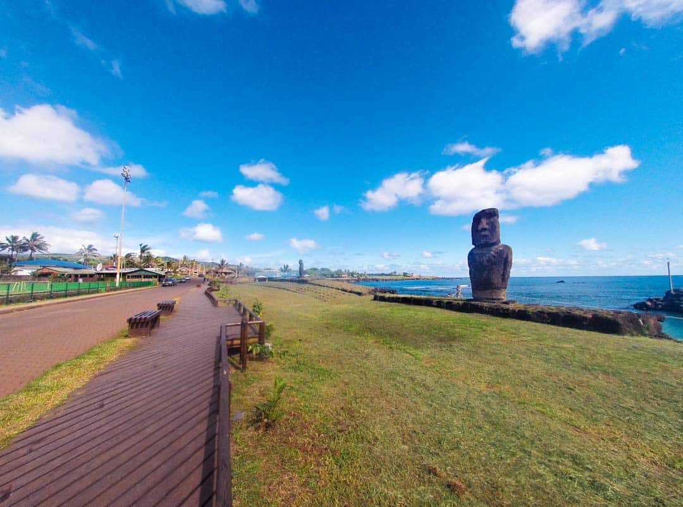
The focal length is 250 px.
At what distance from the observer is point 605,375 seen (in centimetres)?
607

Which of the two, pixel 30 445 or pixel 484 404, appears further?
pixel 484 404

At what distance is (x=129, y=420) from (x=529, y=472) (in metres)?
5.48

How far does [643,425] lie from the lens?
417 cm

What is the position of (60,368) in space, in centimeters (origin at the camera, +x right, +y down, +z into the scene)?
(-647, 264, 584)

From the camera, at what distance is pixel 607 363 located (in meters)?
6.74

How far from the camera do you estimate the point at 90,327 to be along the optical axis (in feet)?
32.7

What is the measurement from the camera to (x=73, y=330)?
9297 millimetres

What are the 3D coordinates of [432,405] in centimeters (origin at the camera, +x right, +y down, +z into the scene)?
(172, 288, 481)

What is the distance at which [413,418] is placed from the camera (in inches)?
172

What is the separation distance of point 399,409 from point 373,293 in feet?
94.8

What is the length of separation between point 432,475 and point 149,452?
11.3ft

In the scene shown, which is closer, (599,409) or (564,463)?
(564,463)

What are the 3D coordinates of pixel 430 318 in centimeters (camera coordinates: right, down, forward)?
(475, 347, 1356)

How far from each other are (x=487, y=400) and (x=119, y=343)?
10.0 m

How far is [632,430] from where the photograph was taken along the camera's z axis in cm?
407

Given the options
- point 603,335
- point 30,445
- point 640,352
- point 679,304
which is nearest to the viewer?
point 30,445

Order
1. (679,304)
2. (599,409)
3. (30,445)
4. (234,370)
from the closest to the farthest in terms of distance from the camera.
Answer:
(30,445) → (599,409) → (234,370) → (679,304)

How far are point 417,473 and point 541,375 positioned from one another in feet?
16.1

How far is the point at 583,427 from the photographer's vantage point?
4160 mm

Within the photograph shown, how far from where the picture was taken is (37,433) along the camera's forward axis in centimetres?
342

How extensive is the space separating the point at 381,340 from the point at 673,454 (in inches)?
270

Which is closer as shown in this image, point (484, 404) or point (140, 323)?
point (484, 404)
